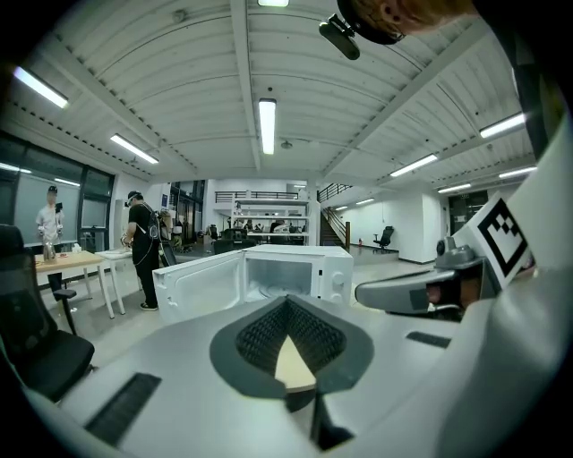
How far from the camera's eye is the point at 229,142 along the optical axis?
237.3 cm

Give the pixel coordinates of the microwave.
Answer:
[291,273]

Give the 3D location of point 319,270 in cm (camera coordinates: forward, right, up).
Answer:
(47.5, 12.1, -14.9)

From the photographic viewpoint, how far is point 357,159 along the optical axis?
116.18 inches

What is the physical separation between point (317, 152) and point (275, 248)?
303.3 centimetres

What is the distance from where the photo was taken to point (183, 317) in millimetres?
239

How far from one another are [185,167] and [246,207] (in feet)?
6.64

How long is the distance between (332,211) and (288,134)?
3.92 metres

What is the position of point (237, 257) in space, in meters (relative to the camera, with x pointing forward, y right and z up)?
(0.513, -0.191, -0.108)

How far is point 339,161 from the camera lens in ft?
9.76

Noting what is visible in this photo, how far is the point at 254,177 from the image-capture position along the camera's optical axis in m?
3.73

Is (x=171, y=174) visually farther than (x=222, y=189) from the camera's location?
No

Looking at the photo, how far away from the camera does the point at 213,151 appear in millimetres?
2622

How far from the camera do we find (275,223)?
12.396 ft

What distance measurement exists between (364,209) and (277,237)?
4123mm

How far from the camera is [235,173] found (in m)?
3.60

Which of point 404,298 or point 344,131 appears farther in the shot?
point 344,131

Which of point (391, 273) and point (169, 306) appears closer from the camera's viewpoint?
point (169, 306)
